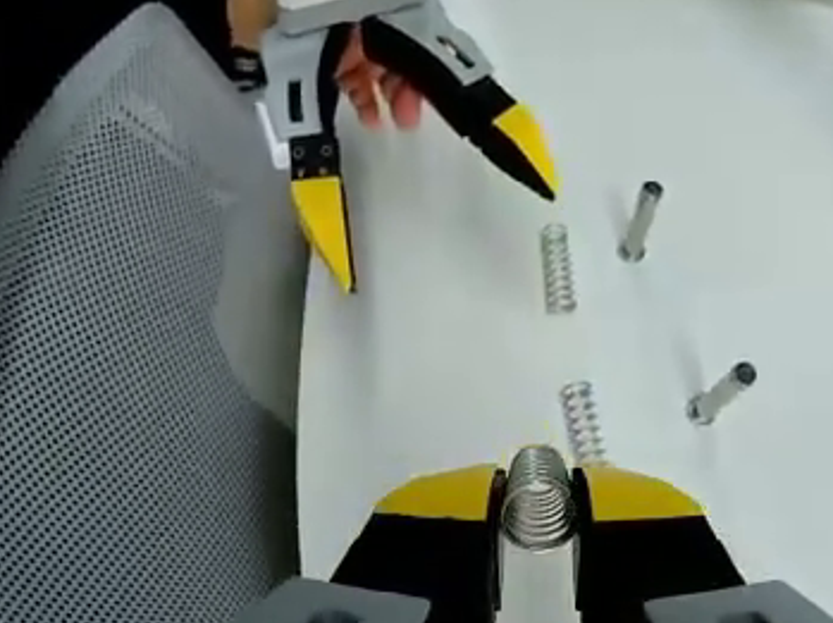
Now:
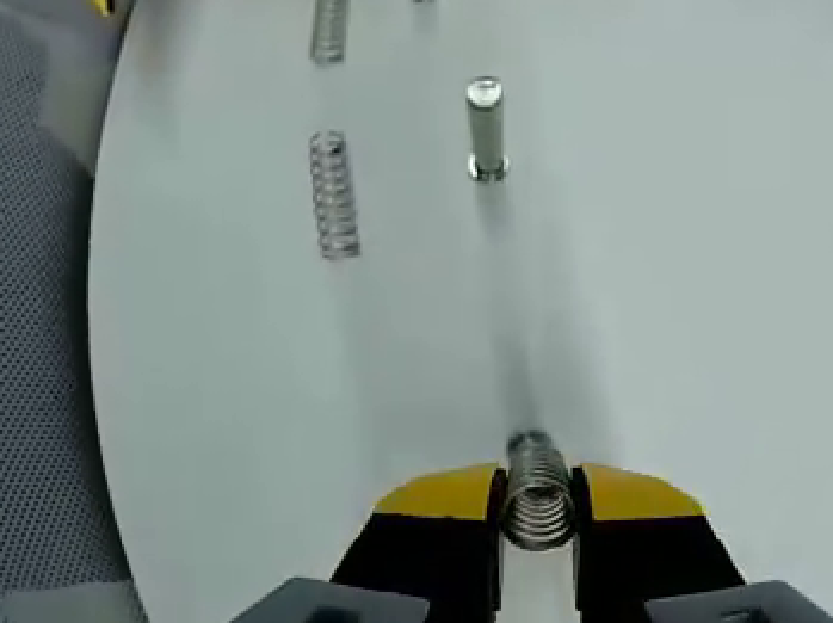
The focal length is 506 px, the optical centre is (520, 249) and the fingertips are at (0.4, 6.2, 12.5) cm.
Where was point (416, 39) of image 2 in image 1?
[623, 284]
